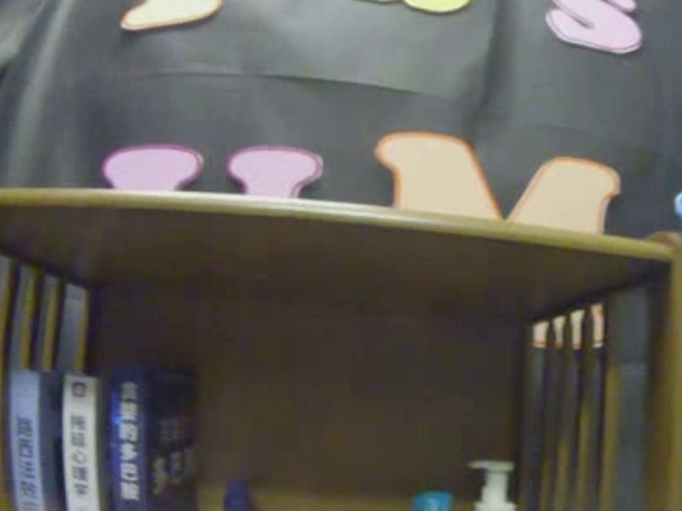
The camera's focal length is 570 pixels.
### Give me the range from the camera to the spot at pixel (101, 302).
66.1 cm

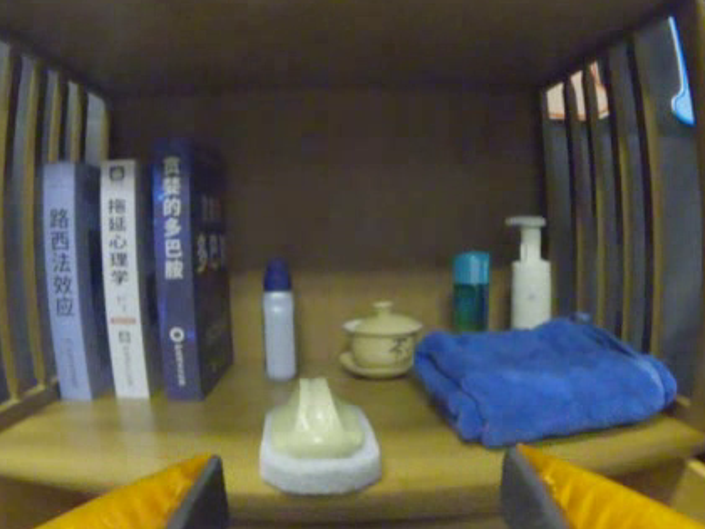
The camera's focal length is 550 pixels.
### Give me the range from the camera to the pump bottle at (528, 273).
56.3 cm

